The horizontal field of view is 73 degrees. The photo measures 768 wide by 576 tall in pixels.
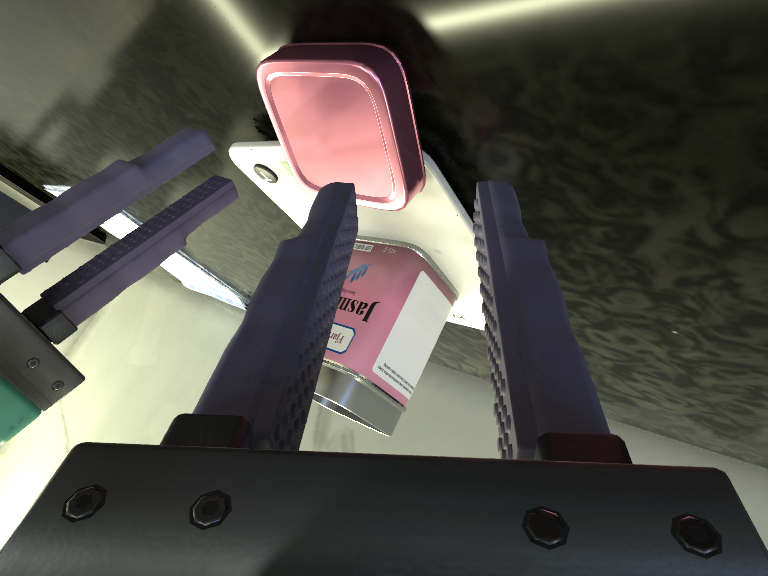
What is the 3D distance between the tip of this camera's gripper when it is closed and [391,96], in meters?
0.075

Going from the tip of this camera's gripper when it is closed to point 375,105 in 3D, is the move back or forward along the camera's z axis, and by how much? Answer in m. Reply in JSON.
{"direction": "forward", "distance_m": 0.054}

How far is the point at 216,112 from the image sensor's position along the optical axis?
0.346m

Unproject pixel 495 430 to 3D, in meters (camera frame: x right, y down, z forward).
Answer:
(0.131, 0.167, 0.609)

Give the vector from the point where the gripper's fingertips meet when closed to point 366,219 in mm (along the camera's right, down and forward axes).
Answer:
(-22, -19, 175)

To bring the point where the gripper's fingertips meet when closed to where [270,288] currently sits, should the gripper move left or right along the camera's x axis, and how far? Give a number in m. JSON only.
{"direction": "left", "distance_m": 0.035}

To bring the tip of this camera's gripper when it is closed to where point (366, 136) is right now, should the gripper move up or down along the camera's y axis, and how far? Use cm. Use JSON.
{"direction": "up", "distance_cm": 4.3}

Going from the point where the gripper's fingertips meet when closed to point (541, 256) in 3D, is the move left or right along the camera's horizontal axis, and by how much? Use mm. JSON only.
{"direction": "right", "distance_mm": 26}

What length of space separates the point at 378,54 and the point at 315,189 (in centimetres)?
8.7

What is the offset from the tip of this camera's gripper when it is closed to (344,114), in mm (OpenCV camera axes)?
(-28, -52, 68)

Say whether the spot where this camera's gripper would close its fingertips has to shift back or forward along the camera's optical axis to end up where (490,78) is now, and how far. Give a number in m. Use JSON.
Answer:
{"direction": "forward", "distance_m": 0.043}

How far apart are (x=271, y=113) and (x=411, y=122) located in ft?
0.245

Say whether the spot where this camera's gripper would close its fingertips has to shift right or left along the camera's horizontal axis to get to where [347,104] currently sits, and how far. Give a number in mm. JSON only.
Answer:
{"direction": "left", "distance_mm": 26}

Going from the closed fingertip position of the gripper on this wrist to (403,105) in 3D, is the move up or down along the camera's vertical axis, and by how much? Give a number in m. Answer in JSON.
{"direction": "up", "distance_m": 0.053}

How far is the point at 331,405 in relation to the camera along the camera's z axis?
0.395m

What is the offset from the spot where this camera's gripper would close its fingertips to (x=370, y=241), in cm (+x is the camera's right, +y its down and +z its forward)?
(-1.9, -0.6, 19.5)

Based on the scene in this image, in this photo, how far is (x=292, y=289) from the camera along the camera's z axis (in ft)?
0.369

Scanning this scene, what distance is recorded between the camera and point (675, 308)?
0.977ft

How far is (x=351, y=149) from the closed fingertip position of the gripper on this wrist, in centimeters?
9.3

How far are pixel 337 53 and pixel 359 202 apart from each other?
0.074 metres
